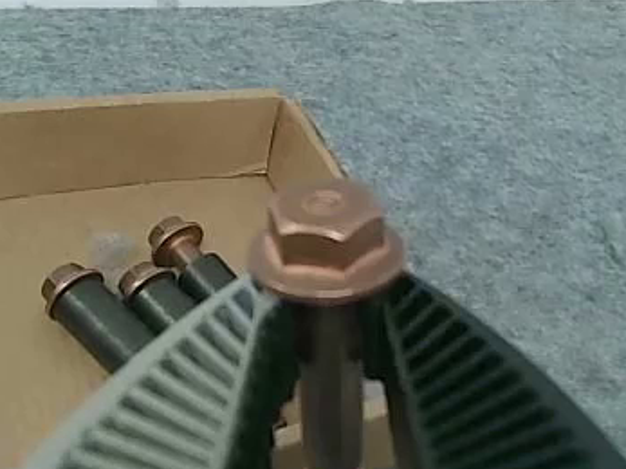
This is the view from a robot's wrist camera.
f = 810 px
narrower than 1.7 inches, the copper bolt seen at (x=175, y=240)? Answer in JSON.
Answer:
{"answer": true}
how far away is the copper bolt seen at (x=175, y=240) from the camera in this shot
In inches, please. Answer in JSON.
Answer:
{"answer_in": 11.8}
